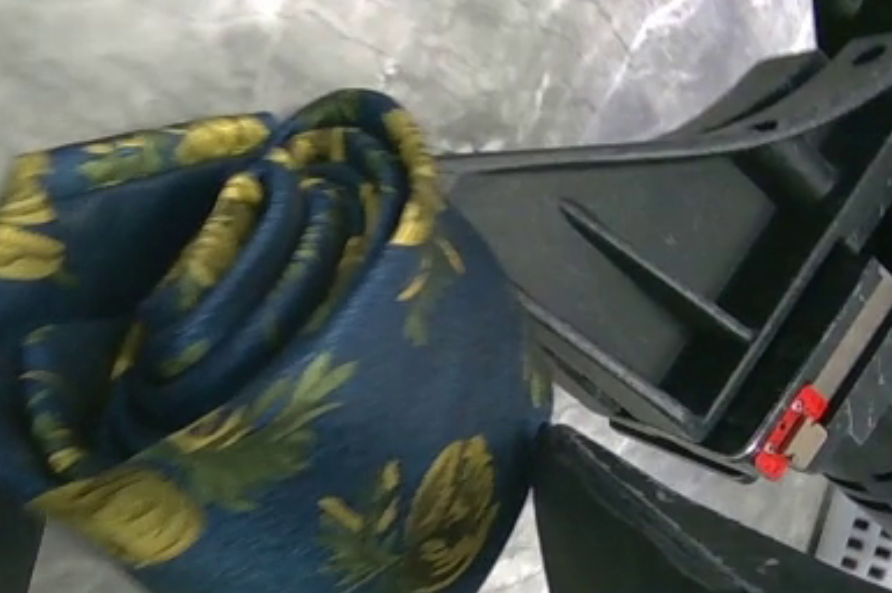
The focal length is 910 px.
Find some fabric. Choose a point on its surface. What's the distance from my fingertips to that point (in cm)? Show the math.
Where the fingertips would meet: pixel (289, 438), depth ≈ 14.9 cm
Fabric: pixel (249, 360), depth ≈ 11.8 cm
Forward = object depth − fingertip depth = 11.8 − 14.9 = -3.1 cm
Right of the fingertips ≈ -0.4 cm
Down from the fingertips ≈ -1.4 cm
Total distance = √(forward² + right² + down²) = √((-3.1)² + (-0.4)² + (-1.4)²) = 3.4 cm
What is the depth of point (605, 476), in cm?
11.6
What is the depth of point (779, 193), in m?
0.193
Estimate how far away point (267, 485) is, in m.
0.109
